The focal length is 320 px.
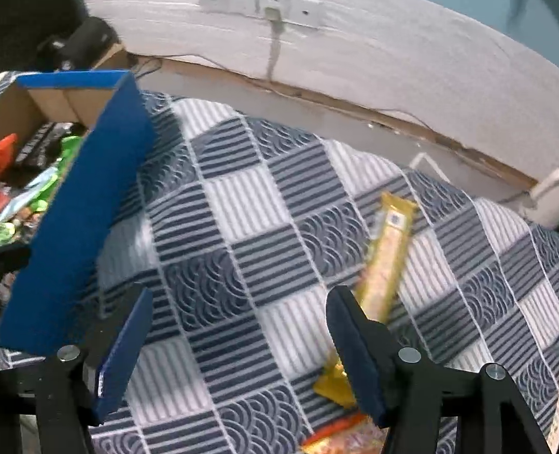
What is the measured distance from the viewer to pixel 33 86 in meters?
0.323

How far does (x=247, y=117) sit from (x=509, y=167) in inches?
34.91

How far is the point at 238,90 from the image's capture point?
0.937 metres

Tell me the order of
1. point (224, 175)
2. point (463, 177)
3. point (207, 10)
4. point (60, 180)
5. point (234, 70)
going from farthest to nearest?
point (234, 70), point (463, 177), point (207, 10), point (224, 175), point (60, 180)

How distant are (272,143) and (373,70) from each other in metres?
0.564

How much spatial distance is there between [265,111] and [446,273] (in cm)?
73.3

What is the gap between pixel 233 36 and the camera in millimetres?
797

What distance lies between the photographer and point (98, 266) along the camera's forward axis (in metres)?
0.306

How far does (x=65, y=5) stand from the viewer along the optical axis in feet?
2.310

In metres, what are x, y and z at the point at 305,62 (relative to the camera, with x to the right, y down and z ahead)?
(0.084, -0.456, 0.810)

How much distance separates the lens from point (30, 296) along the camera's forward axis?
0.661 feet

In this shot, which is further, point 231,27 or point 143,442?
point 231,27

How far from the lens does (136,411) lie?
0.785ft

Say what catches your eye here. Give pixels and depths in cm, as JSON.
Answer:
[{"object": "small orange snack bag", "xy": [349, 451], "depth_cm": 21.5}, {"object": "long yellow snack bar", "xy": [388, 254], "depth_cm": 30.3}]

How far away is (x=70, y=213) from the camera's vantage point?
0.803 feet

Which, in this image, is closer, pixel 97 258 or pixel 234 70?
pixel 97 258

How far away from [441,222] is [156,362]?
0.340m

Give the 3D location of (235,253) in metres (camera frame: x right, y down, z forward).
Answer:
(-0.045, 0.027, 0.323)
